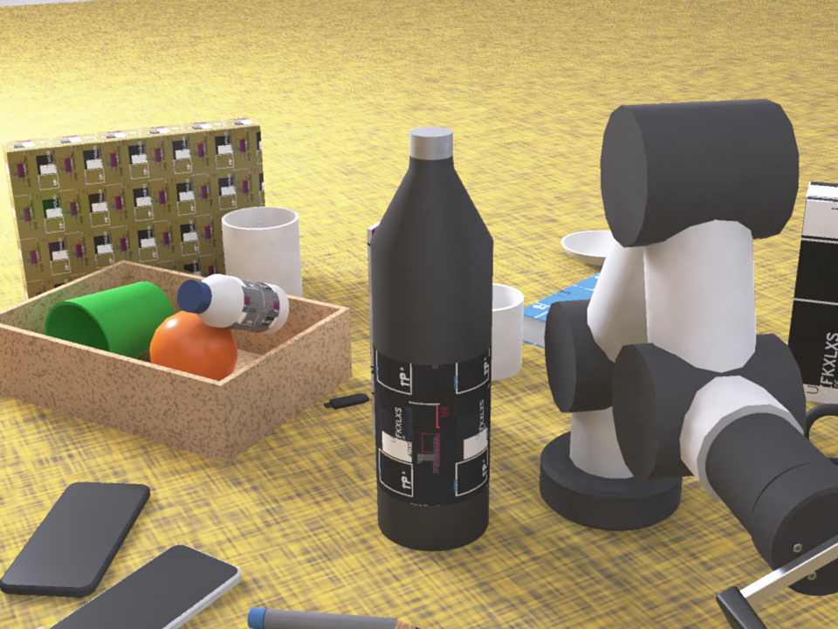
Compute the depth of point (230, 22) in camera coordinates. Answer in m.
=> 3.63 meters
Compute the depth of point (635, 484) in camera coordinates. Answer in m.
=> 0.86 meters
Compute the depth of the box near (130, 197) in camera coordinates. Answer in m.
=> 1.29 meters
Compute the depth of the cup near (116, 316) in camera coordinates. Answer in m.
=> 1.08 meters
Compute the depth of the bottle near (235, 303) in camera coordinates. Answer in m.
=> 1.02 meters
